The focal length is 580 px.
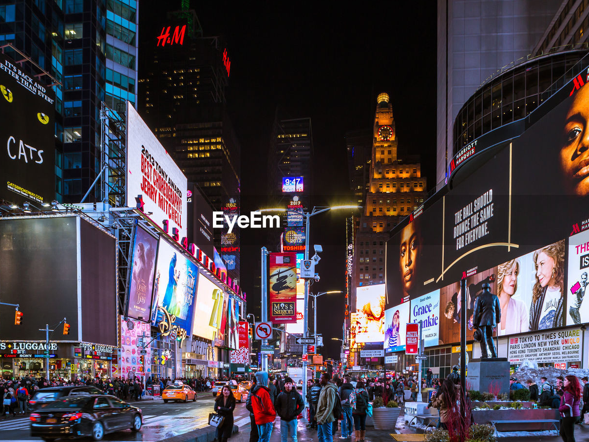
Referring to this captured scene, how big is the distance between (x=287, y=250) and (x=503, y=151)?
26.2 meters

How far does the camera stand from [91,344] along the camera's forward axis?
47.4 m

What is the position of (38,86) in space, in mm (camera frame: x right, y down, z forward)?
(-21198, -11103, 47745)

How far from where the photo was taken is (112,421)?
58.2 ft

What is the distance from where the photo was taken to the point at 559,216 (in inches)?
1561

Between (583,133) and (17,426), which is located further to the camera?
(583,133)

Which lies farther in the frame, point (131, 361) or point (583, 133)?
point (131, 361)

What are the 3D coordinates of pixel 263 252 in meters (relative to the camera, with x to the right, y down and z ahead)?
(-1.35, 1.39, 25.48)

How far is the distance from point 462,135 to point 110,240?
137 feet

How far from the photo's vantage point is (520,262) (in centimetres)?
4509

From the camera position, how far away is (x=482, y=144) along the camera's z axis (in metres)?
57.4

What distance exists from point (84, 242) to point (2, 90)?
1321 centimetres

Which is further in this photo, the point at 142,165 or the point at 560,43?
the point at 560,43

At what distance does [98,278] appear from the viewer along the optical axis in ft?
163

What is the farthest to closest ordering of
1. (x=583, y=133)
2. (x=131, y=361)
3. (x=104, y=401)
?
(x=131, y=361) > (x=583, y=133) > (x=104, y=401)

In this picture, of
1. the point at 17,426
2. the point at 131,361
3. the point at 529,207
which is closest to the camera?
the point at 17,426

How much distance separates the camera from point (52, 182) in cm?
4889

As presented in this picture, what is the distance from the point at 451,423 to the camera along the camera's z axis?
9.51 m

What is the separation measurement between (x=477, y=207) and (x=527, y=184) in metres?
10.6

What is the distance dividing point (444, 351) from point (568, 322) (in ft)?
98.7

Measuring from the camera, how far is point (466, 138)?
6645cm

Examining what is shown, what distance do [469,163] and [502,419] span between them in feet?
158

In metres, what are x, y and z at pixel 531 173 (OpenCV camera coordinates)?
(17.98, -3.58, 43.98)
